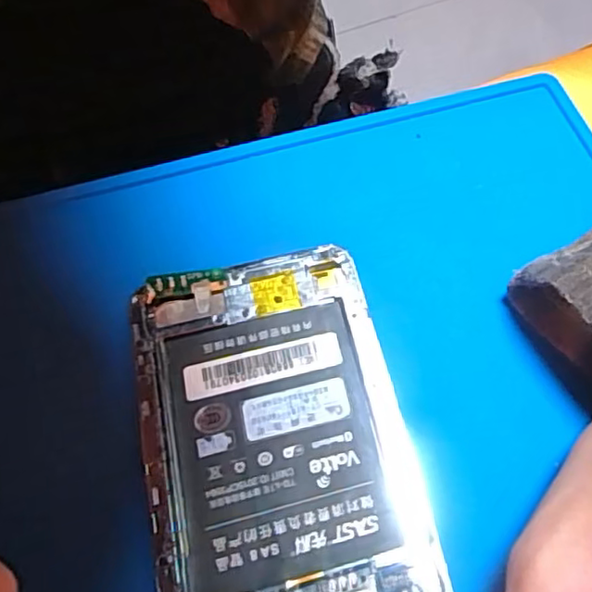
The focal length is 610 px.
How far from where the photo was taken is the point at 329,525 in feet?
0.538

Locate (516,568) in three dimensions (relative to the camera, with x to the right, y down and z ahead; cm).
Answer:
(5.0, 6.1, 13.5)

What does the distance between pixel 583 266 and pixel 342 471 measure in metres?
0.089

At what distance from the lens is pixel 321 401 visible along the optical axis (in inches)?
7.05

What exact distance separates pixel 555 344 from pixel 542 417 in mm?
23

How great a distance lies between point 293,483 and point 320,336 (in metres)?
0.043

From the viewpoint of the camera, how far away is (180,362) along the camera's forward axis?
0.188 metres

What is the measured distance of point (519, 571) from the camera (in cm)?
13.4

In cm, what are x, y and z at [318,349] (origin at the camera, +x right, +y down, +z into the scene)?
(0.8, 1.6, 18.6)

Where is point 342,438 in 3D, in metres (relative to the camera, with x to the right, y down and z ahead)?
(0.014, 0.040, 0.174)

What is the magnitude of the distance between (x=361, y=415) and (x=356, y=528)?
3.0cm

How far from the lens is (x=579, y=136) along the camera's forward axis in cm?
22.0

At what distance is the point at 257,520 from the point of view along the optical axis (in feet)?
0.546

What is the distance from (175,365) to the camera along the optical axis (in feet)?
0.615

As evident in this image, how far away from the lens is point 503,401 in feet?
0.616

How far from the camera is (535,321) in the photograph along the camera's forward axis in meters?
0.186
